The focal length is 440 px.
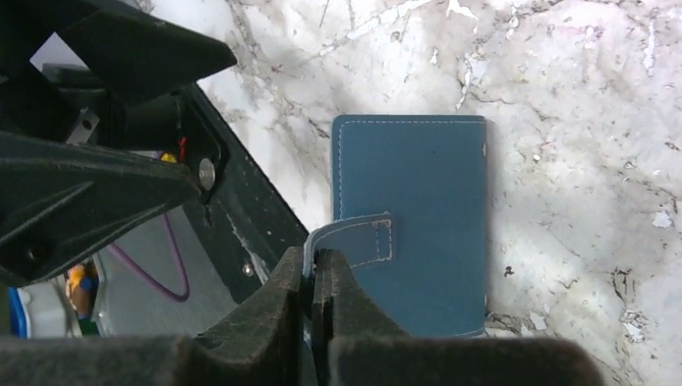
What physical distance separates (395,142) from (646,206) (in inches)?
3.89

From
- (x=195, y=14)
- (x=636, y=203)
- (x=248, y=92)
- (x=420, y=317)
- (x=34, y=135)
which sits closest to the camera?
(x=636, y=203)

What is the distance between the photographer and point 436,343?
0.03 meters

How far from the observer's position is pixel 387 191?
7.33 inches

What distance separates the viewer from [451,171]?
195mm

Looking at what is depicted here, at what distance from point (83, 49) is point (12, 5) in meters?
0.03

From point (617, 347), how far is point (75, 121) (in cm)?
27.8

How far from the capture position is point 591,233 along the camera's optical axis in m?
0.18

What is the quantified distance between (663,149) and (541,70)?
0.187 feet

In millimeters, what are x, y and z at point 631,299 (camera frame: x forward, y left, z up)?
(172, -114, -42)

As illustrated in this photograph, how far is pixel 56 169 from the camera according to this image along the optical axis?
0.15 m

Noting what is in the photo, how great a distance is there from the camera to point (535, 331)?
0.662 feet

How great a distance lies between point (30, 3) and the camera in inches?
8.18

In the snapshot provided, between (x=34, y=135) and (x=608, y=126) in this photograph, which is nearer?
(x=608, y=126)

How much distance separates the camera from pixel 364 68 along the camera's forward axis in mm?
267

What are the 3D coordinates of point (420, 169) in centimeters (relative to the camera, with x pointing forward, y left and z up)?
(19.1, -3.4, 1.0)

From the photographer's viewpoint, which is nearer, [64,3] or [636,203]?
[636,203]

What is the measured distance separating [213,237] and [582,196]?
334 millimetres

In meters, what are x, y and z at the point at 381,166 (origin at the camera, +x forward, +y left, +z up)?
(0.186, -0.017, 0.011)

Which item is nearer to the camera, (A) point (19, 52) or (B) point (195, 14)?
(A) point (19, 52)

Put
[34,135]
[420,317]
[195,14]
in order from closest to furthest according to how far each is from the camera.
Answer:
[420,317]
[34,135]
[195,14]

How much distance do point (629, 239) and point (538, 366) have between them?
17.0cm

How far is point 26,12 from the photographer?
21.0cm
